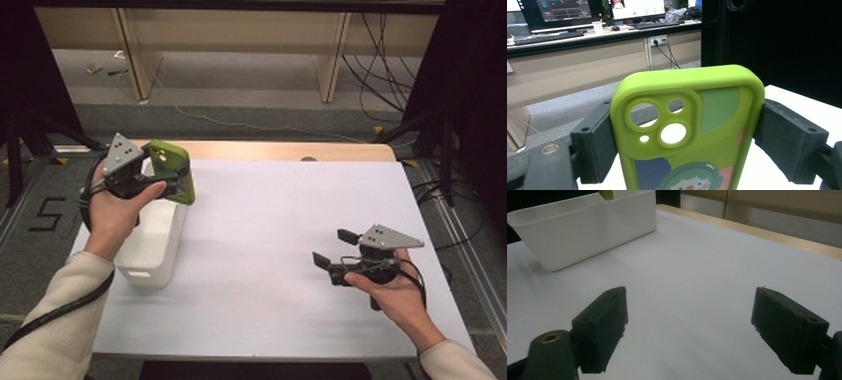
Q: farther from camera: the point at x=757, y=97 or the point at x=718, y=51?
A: point at x=718, y=51
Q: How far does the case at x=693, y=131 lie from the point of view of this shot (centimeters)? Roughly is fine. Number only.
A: 9
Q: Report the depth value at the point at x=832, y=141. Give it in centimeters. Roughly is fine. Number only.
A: 37
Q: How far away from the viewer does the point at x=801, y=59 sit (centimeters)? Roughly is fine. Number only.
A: 100
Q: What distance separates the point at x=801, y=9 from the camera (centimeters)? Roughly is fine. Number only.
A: 92
